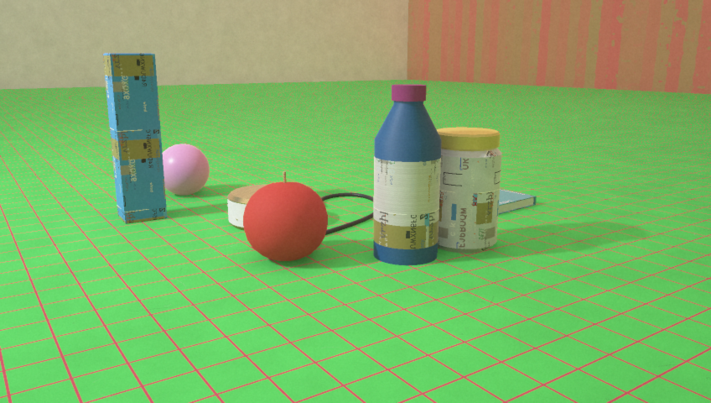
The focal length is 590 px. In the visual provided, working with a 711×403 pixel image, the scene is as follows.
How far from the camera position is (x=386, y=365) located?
35.2cm

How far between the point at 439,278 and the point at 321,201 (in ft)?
0.404

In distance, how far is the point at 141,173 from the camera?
64.8 centimetres

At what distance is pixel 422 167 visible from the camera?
1.653 feet

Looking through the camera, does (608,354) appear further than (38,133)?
No

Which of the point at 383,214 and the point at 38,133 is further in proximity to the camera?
the point at 38,133

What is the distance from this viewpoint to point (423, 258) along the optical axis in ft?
1.720

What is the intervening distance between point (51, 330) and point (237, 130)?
3.686 ft

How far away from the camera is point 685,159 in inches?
42.40

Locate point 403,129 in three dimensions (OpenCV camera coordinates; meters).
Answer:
(0.041, -0.060, 0.501)

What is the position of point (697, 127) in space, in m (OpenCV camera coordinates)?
(0.906, -0.197, 1.576)

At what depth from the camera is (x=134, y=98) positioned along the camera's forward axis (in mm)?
629

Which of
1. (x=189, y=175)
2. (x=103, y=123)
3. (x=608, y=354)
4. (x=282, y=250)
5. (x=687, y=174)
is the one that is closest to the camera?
(x=608, y=354)

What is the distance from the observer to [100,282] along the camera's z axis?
1.580 feet

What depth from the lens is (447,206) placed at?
54.6 cm

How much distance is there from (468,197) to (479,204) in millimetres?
12

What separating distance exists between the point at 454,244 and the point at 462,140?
96 mm

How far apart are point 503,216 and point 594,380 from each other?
36.1 cm

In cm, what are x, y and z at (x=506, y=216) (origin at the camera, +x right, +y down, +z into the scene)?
(17.4, 1.7, 68.6)

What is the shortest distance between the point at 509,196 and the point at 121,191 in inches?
17.80

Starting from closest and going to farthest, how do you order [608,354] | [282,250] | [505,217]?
[608,354], [282,250], [505,217]

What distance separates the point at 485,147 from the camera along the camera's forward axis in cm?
53.1
